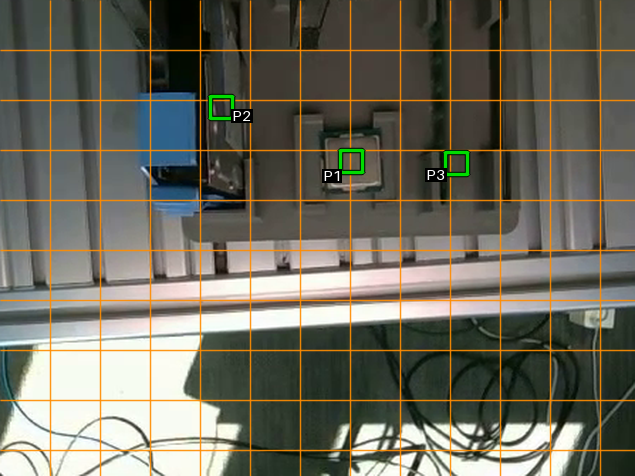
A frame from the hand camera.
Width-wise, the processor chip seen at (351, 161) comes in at 3.4 cm.
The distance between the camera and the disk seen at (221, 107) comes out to 22.9 cm.
